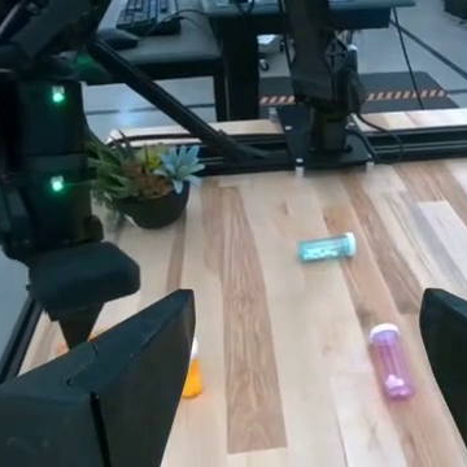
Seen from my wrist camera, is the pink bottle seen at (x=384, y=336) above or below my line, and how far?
0.16 m down
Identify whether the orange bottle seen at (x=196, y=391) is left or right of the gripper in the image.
left
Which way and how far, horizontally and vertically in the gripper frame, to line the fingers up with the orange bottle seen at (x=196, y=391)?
0.07 m left and 0.19 m down
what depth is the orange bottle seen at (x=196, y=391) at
0.36 m
